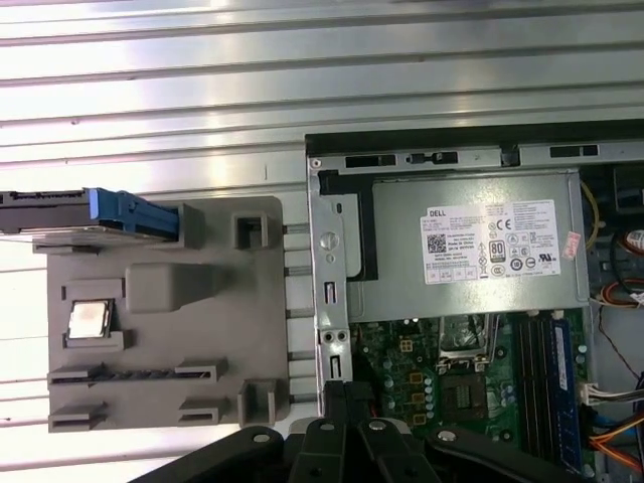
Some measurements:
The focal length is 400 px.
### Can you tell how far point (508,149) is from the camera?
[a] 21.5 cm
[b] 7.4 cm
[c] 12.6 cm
[a]

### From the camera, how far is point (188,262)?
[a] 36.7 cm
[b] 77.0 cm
[a]

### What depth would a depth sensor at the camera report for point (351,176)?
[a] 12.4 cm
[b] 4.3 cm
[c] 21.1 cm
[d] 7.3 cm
[c]

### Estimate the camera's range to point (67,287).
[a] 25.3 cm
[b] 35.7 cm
[b]

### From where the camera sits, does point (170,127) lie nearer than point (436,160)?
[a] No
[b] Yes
[a]

